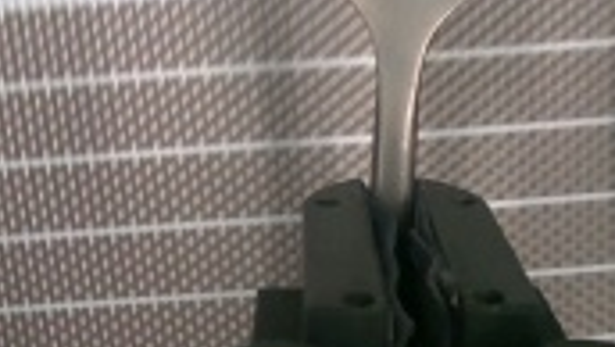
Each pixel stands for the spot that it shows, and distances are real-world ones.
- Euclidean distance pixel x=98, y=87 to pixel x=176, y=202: 2.3 centimeters
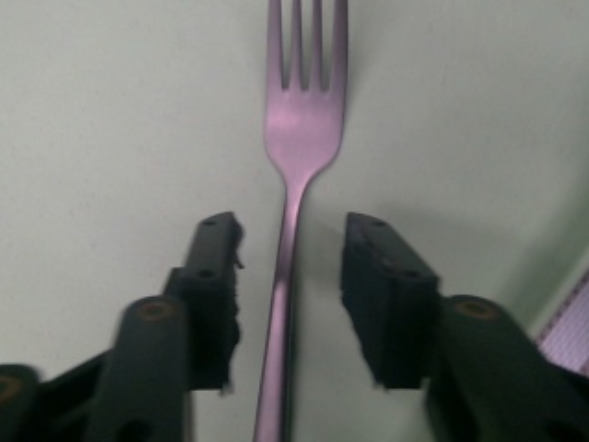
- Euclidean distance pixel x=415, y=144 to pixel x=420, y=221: 2.3 centimeters
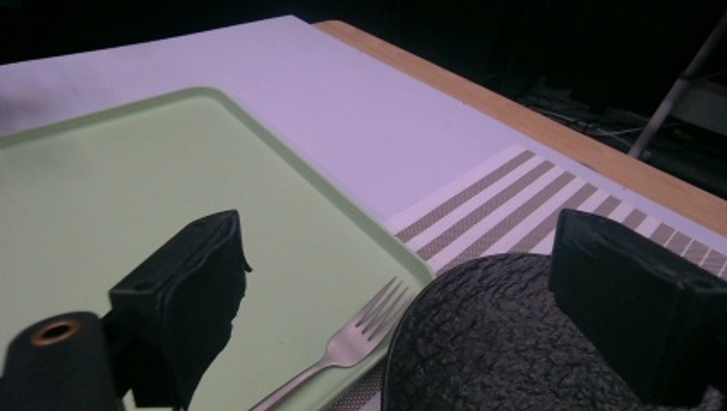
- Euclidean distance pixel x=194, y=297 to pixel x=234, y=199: 26.2 centimeters
